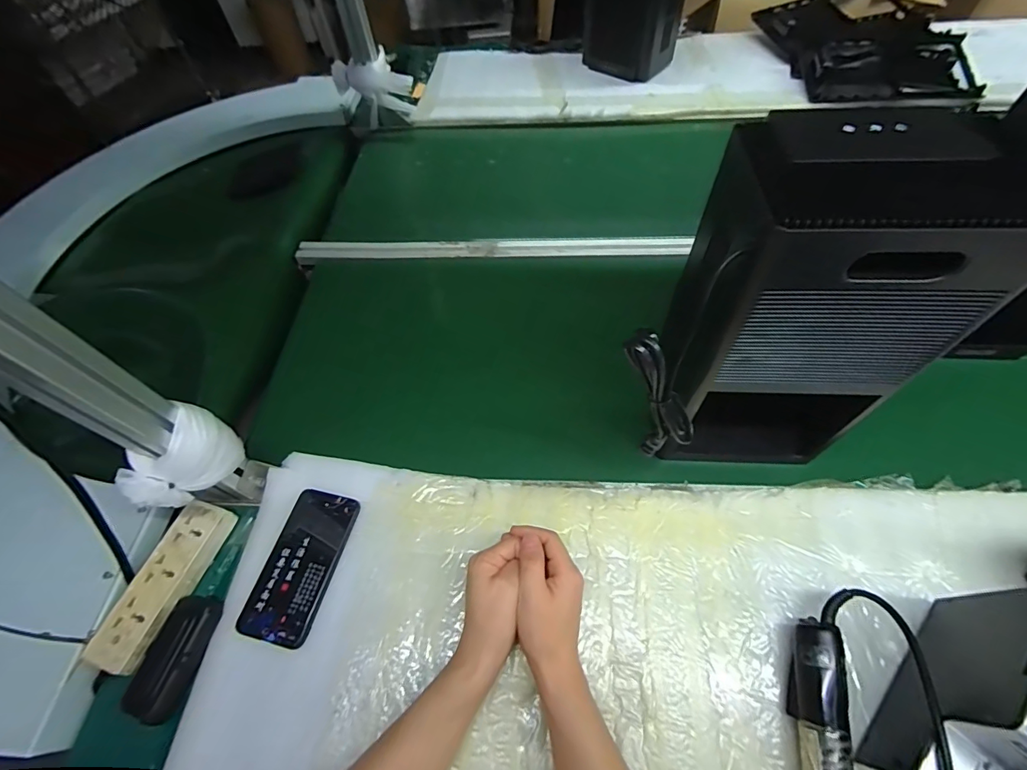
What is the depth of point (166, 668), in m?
0.44
